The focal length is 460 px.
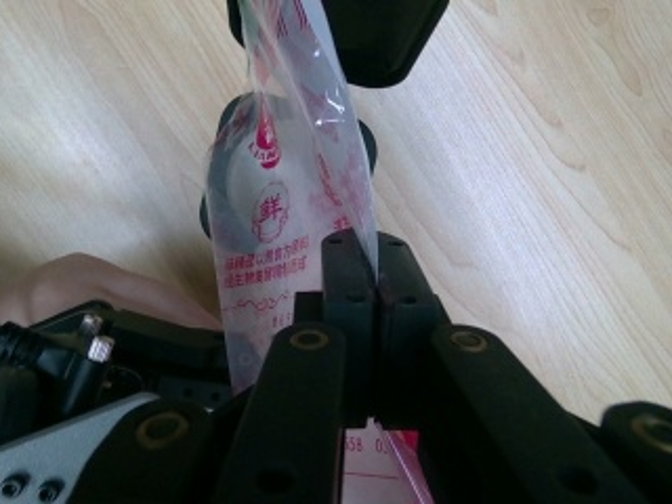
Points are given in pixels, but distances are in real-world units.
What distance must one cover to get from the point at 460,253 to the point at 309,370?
0.25 metres

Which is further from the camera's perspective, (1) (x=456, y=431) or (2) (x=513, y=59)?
(2) (x=513, y=59)

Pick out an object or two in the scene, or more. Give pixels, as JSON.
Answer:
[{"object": "bag", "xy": [282, 200]}]

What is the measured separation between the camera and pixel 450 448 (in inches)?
2.72

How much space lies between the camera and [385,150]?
0.29m

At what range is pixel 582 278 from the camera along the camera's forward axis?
1.025 feet

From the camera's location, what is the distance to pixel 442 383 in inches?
2.85

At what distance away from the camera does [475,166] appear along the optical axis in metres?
0.30

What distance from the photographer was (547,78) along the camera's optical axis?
297 mm

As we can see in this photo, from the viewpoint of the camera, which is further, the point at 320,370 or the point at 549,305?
the point at 549,305

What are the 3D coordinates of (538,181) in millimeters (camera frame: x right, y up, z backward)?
(133, 46, -303)

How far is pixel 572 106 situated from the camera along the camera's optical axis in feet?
0.99

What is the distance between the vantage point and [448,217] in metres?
0.30

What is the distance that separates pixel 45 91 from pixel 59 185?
0.06m

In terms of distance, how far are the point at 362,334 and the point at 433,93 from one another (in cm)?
24.4

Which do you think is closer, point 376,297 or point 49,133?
point 376,297

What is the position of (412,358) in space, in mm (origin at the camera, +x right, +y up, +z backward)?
(14, -20, -85)
